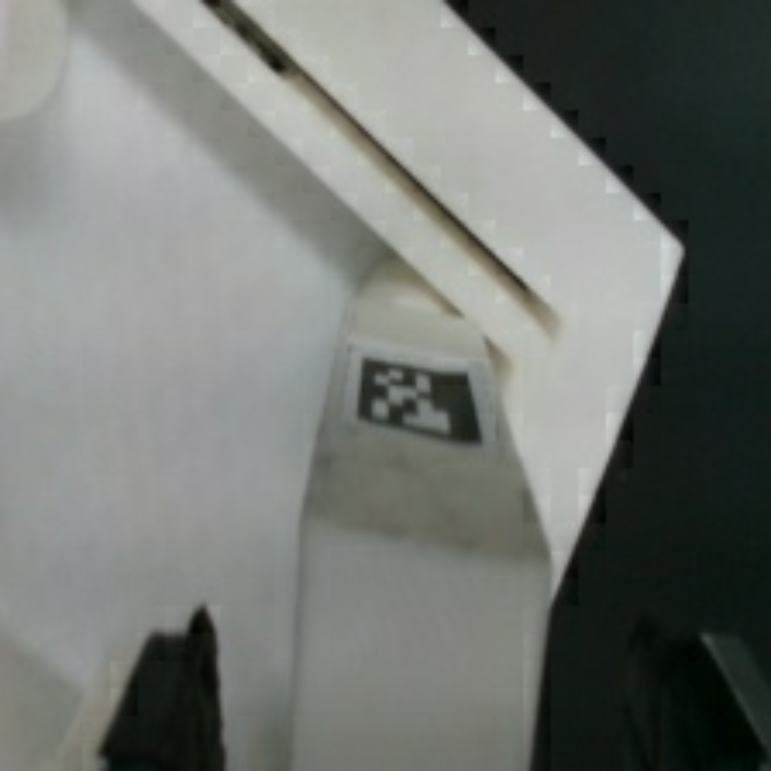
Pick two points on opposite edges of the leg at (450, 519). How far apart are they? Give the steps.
Actual size ≈ 2.9 cm
Opposite edges: (304, 512), (534, 524)
Size in the image = √((534 - 304)² + (524 - 512)²) = 230 px
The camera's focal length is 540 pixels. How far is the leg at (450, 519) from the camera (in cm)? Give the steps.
Distance = focal length · actual size / size in the image = 540 · 2.9 / 230 = 6.8 cm
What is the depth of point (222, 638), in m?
0.168
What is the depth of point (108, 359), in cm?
15.3
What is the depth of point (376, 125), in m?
0.116
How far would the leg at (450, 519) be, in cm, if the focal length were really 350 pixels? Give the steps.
Distance = focal length · actual size / size in the image = 350 · 2.9 / 230 = 4.4 cm
